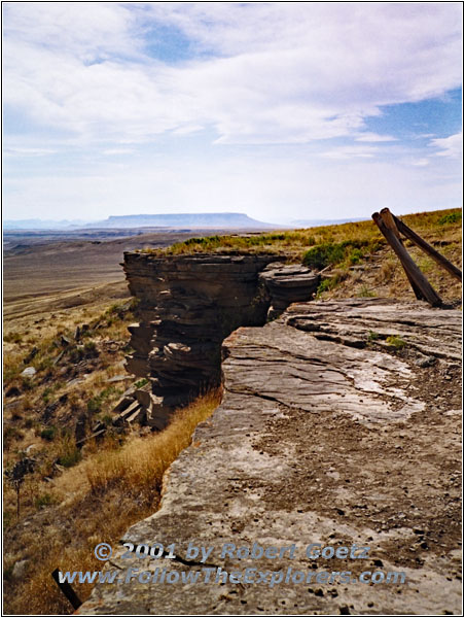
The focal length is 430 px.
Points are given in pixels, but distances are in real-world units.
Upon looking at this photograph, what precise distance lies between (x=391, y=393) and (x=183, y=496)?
2627 millimetres

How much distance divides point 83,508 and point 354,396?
7550mm

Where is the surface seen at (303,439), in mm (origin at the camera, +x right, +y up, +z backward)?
(666, -1212, -4039)

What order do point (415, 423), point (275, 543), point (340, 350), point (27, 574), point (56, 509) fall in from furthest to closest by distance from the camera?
point (56, 509)
point (27, 574)
point (340, 350)
point (415, 423)
point (275, 543)

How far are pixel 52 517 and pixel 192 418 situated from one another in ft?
14.7

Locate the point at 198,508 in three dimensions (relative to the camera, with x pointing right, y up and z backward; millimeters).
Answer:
(-251, -1452, -3164)

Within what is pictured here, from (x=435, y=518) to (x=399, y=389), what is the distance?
2093mm

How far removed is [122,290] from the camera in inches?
1711

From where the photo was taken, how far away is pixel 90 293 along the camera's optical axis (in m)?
45.2

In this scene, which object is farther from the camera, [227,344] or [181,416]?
[181,416]

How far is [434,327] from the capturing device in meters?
6.29

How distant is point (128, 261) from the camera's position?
17469 mm

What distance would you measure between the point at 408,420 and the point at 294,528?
1.88 meters

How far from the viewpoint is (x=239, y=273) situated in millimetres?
14188

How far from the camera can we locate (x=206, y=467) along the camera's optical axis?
3.69 metres

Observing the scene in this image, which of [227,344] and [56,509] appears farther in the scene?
[56,509]

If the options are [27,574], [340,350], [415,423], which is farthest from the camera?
[27,574]

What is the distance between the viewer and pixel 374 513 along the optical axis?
9.71ft

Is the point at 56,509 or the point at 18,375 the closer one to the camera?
the point at 56,509

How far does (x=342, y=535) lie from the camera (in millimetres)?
2787

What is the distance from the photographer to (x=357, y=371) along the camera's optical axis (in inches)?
214

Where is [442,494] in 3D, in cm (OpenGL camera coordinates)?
(151, -133, -311)

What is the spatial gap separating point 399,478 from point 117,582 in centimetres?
213
